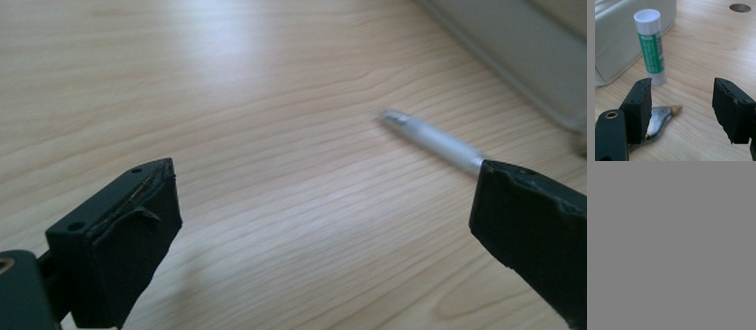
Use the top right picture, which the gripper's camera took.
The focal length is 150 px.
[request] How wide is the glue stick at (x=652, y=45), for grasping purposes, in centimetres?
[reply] 2.3 centimetres.
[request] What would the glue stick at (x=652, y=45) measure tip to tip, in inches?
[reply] 3.8 inches.
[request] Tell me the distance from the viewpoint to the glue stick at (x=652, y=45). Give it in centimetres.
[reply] 15.3 centimetres.
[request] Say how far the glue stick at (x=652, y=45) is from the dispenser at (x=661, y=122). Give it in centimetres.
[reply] 8.3 centimetres.
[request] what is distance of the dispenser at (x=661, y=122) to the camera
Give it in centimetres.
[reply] 15.7 centimetres.
